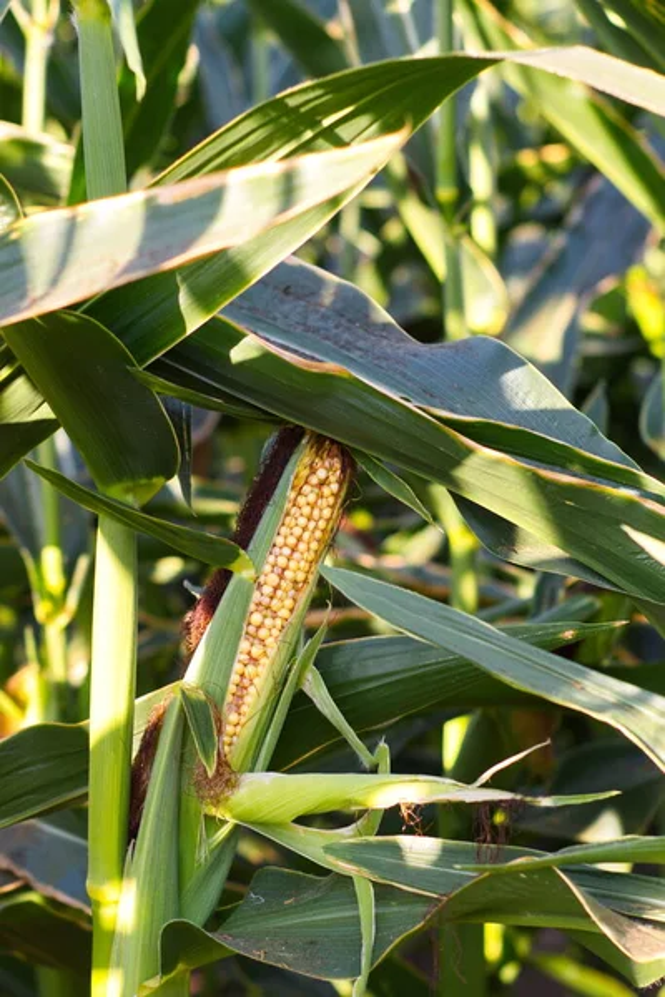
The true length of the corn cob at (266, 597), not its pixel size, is 0.237 metres.
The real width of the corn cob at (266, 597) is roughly 0.050 metres.
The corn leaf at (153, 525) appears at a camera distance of 0.958 metres.
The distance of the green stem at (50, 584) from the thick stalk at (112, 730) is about 0.497 metres.
